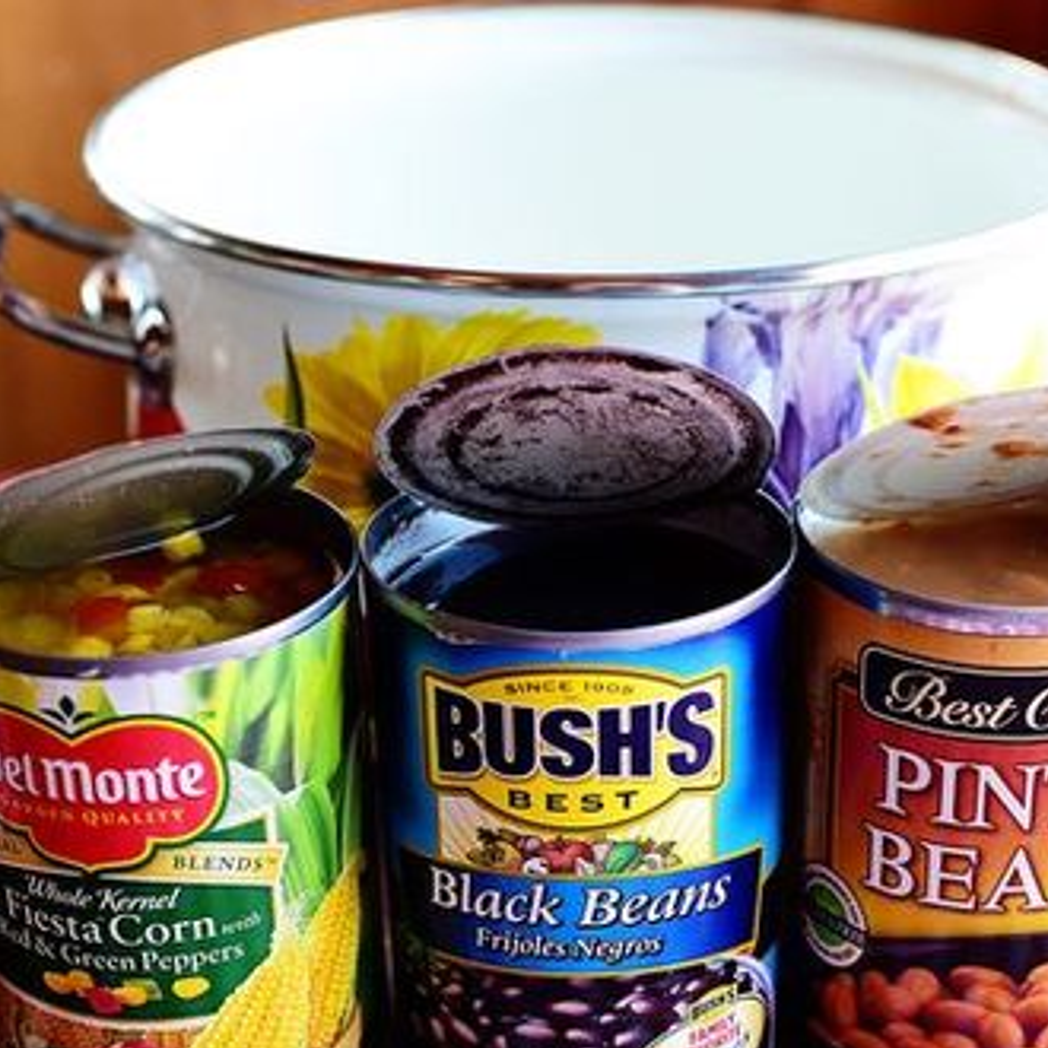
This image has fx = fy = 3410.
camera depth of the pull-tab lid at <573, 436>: 60.2 centimeters
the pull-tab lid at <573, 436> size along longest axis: 7.0 centimeters
